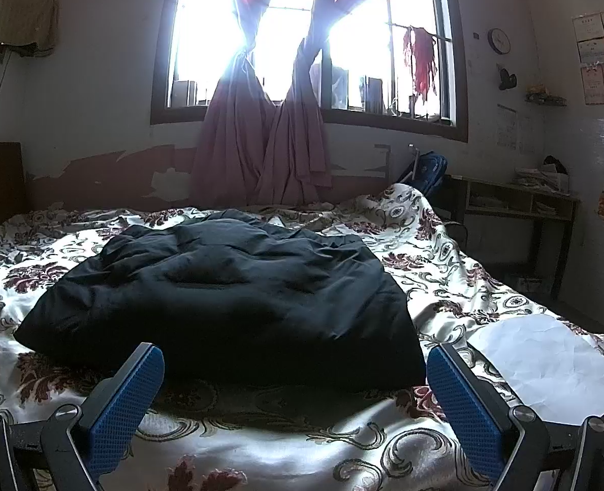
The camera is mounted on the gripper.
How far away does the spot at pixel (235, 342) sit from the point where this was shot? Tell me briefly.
Looks like 30 centimetres.
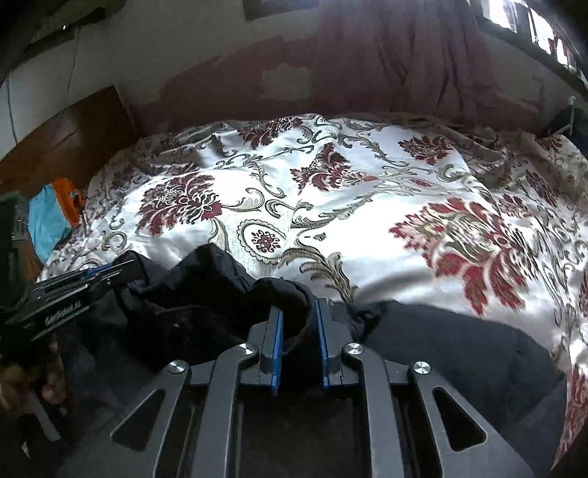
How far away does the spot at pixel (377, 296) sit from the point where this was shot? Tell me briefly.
Looks like 18 centimetres.
